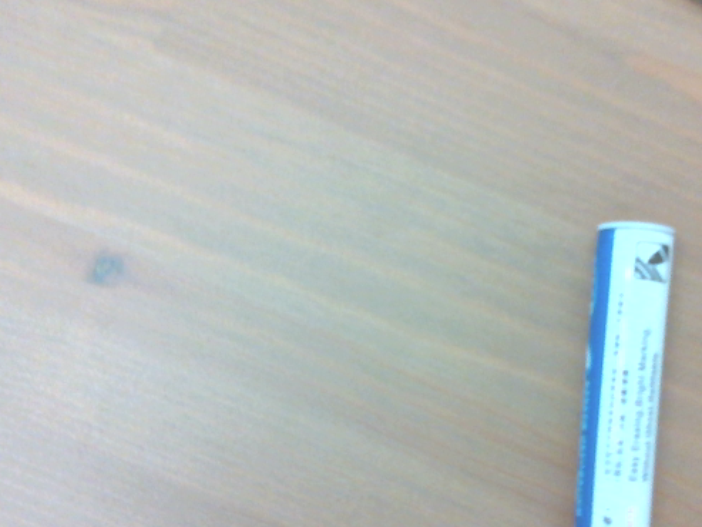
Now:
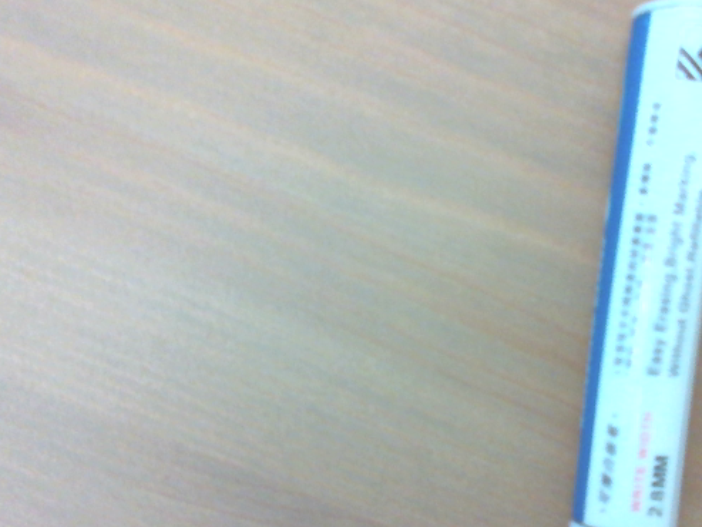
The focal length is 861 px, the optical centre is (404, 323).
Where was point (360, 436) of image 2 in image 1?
[406, 517]
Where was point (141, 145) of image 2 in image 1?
[252, 309]
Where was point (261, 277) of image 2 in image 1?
[335, 401]
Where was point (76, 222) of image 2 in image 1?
[204, 363]
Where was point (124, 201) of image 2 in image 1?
[240, 348]
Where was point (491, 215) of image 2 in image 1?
[500, 358]
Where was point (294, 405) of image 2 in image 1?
[358, 494]
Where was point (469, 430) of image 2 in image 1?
[484, 513]
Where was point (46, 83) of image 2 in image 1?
[185, 264]
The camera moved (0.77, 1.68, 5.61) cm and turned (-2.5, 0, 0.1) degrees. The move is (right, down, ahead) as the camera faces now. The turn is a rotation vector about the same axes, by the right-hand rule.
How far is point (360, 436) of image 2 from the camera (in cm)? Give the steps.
Same point in image 1: (406, 517)
Lens distortion: small
Without the rotation = (406, 517) rotated by (2.5, 0, -0.1) degrees = (406, 478)
Shift in x = 406 - 360 = 46 px
Pixels from centre = 406 - 404 = 2 px
Depth = (focal length * move right - pixels from centre * move ahead) / shift = (861 * 0.77 - 2 * 5.61) / 46 = (662.97 - 11.22) / 46 = 651.75 / 46 = 14.2 cm
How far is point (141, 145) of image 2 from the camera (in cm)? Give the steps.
Same point in image 1: (252, 309)
Lens distortion: small
Without the rotation = (252, 309) rotated by (2.5, 0, -0.1) degrees = (252, 272)
Shift in y = 272 - 145 = 127 px
Pixels from centre = 272 - 323 = -51 px
Depth = (focal length * move down - pixels from centre * move ahead) / shift = (861 * 1.68 - (-51) * 5.61) / 127 = (1446.48 - (-286.11)) / 127 = 1732.59 / 127 = 13.6 cm
